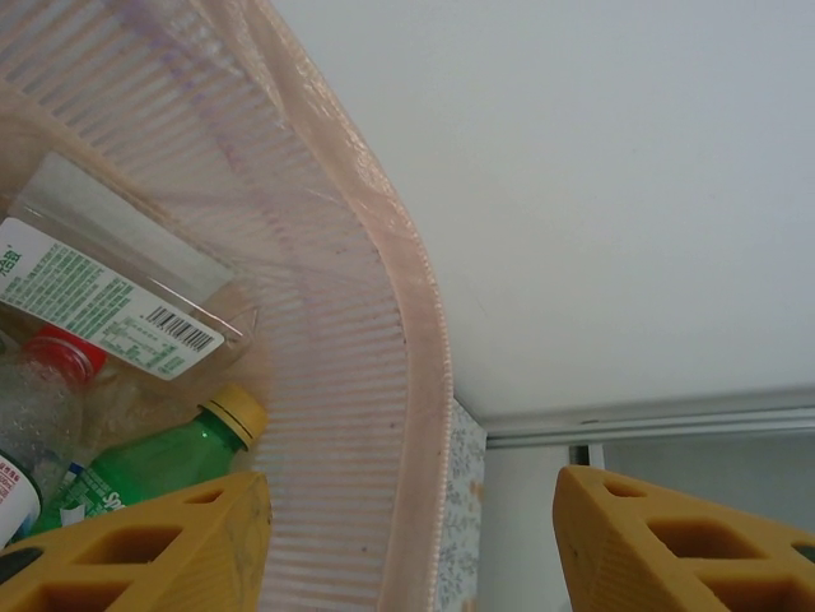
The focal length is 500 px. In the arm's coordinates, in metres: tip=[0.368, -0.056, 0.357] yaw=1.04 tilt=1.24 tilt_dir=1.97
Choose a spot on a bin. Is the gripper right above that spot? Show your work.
Bin: pixel (414, 319)
Spot straight below the gripper: (3, 512)
Offset right in the picture ≈ 0.102 m
Offset up in the picture ≈ 0.082 m
Picture right, in the arm's axes = (cos(yaw), sin(yaw)) = (cos(1.04), sin(1.04)) = (0.506, 0.862)
Picture up, in the arm's axes = (-sin(yaw), cos(yaw)) = (-0.862, 0.506)
Move = offset right × picture right + offset up × picture up = 0.102 × (0.506, 0.862) + 0.082 × (-0.862, 0.506) = (-0.019, 0.129) m
New position = tip + move = (0.368, -0.056) + (-0.019, 0.129) = (0.349, 0.073) m
Distance to move = √((-0.019)² + 0.129²) = 0.130 m
Lined up (within 0.02 m)? 0.130 ≥ 0.02, so no
